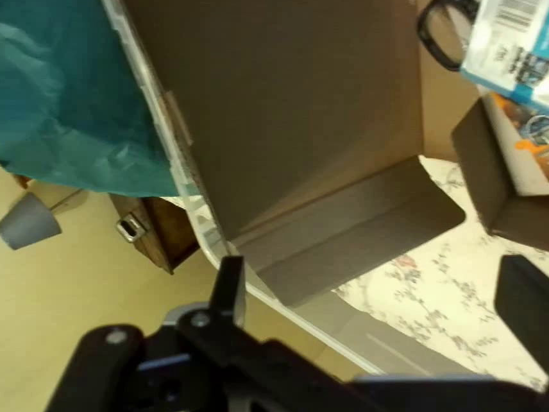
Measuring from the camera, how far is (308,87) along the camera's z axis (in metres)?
0.407

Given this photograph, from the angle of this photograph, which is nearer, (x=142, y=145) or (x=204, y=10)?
(x=204, y=10)

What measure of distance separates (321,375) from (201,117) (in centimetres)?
31.6

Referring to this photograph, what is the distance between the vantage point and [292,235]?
0.460 m

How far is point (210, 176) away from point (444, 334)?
44.8cm

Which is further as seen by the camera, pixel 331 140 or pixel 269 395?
pixel 331 140

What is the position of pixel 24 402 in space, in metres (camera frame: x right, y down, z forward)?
(-1.210, 0.954, 2.301)

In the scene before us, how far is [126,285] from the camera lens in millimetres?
2529

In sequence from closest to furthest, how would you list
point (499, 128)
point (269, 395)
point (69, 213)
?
point (269, 395) → point (499, 128) → point (69, 213)

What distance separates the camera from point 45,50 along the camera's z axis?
1.268 feet

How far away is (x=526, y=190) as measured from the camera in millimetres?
413

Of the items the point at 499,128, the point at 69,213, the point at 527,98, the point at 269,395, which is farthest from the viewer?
the point at 69,213

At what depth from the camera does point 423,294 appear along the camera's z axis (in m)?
0.656

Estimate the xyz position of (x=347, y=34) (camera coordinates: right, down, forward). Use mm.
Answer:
(62, -145, 397)

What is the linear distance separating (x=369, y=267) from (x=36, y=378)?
237.7 centimetres

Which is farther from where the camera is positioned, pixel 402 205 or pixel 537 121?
pixel 402 205

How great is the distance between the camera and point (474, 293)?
58.3 cm

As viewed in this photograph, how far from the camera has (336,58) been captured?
403 mm

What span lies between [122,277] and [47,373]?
1.876 feet

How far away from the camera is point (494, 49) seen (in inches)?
12.00

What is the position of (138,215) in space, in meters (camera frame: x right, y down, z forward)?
(-0.595, 0.041, 2.080)

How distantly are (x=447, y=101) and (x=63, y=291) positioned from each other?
223.0 cm

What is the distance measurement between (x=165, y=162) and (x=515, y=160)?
32.5cm
